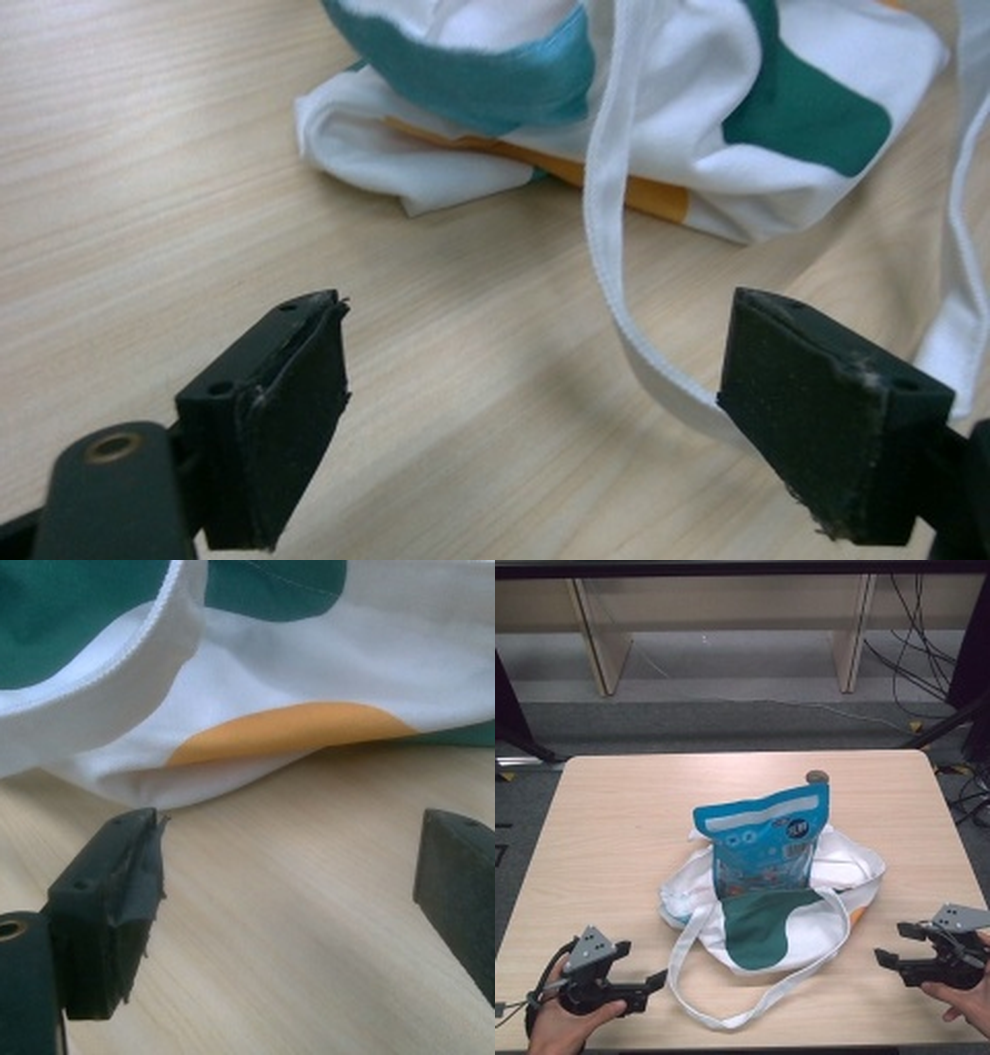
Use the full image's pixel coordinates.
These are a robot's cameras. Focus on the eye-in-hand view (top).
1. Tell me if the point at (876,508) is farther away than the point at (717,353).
No.
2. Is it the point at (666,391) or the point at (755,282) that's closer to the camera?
point at (666,391)
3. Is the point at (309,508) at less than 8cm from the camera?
No.
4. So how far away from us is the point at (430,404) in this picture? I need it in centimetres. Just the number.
14.4
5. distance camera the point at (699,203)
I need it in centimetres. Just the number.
19.3
